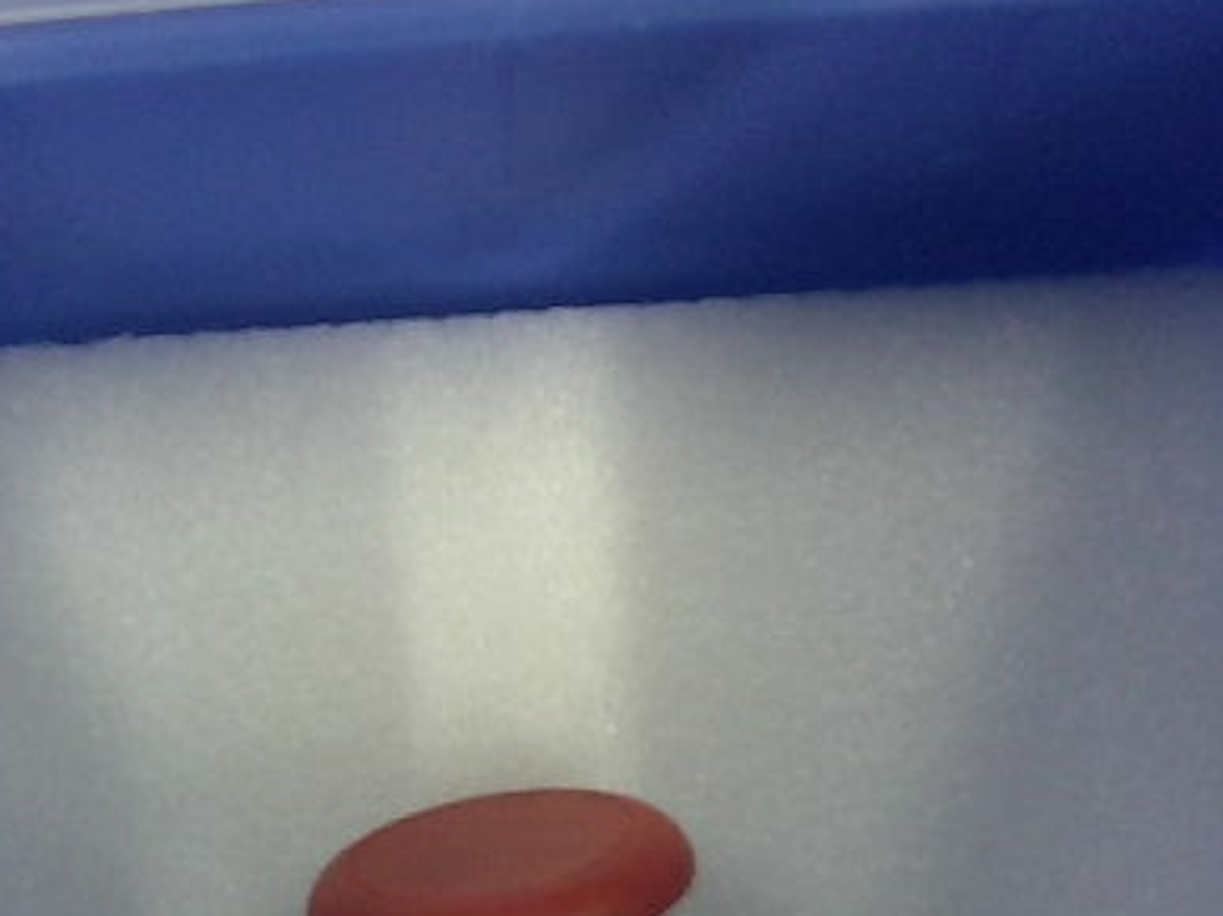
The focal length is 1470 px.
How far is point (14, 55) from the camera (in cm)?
12.4
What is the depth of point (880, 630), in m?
0.168
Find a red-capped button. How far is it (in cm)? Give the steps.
Position in the image: (504, 895)
Edges: (308, 901), (677, 901)
Span in pixels = 677 - 308 = 369 px
Actual span ≈ 3.7 cm
Depth = focal length · actual span / span in pixels = 1470 · 3.7 / 369 = 14.7 cm
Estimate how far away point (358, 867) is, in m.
0.153
